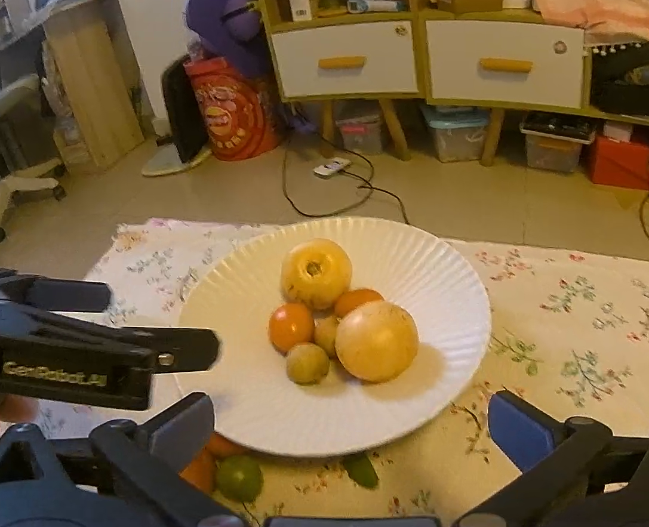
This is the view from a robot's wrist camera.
less depth (the surface at (x=100, y=172) vs the surface at (x=538, y=157)) ... the surface at (x=538, y=157)
the surface at (x=491, y=3) camera distance ... 32 inches
sensor-to-surface at (x=508, y=373) distance ... 10 inches
the surface at (x=294, y=143) compared to the surface at (x=595, y=108), nearer ... the surface at (x=595, y=108)
dist the surface at (x=308, y=496) to the surface at (x=538, y=157) ... 41 inches
estimated 3D distance, the surface at (x=100, y=172) to the surface at (x=595, y=108) ... 68 inches
the surface at (x=508, y=373)–the surface at (x=491, y=3) distance ... 35 inches
